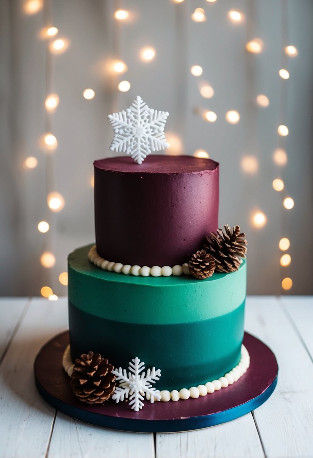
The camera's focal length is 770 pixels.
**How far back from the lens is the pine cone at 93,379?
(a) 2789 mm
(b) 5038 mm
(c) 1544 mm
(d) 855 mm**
d

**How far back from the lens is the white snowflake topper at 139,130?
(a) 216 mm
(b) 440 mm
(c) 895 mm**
c

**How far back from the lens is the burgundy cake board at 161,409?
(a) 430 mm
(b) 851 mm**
b

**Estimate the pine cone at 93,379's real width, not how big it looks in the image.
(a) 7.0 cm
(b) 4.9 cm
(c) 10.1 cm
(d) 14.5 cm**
b

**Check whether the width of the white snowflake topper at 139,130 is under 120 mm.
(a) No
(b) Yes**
b

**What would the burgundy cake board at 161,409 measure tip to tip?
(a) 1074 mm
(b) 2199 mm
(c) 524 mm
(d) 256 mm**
d

